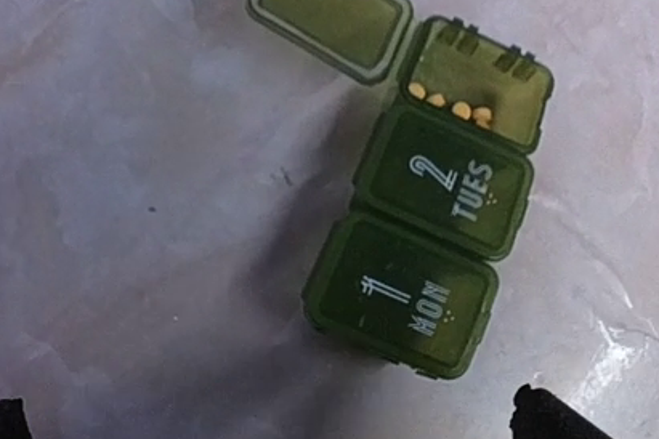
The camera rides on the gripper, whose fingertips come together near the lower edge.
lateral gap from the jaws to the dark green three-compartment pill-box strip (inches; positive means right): 1.1
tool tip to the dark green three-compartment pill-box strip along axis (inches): 1.3
